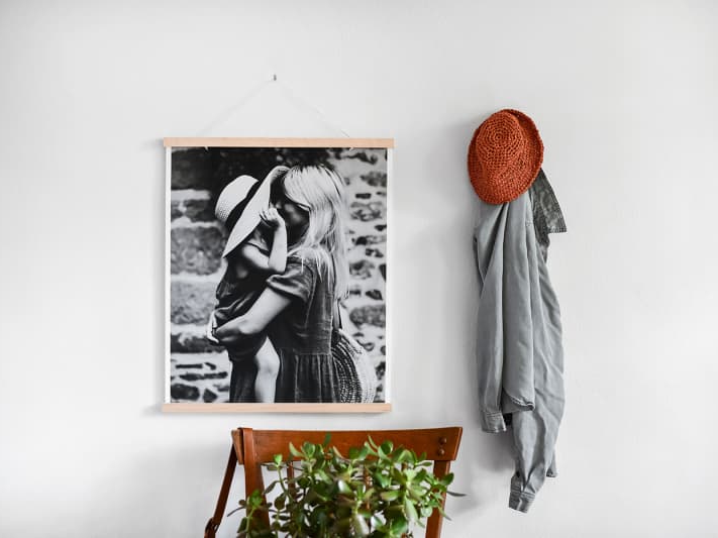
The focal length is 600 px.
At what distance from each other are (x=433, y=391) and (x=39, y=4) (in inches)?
63.8

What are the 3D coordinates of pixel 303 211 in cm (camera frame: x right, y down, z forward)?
(-16, -16, 172)

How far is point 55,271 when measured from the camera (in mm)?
1772

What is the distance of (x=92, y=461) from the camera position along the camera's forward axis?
174 cm

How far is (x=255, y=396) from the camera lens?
1.72m

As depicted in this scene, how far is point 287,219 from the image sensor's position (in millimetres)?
1726

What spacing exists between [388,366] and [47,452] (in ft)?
3.31

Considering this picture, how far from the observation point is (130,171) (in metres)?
1.77

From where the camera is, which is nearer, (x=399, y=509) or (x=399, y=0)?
(x=399, y=509)

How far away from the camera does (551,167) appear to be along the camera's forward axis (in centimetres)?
175

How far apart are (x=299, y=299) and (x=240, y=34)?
0.79 metres

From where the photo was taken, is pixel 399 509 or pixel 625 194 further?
pixel 625 194

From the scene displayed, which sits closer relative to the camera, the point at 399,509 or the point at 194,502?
the point at 399,509

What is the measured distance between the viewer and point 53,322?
177 centimetres

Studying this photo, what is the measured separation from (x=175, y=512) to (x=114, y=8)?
1474mm

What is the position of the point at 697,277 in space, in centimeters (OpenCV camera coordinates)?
(98, 2, 174)

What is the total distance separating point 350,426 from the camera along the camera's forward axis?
5.68 ft

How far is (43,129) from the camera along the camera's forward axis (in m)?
1.78

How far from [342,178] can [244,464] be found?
32.2 inches

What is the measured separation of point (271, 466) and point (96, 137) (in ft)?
3.56

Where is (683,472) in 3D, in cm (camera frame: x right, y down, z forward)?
(92, 58, 171)
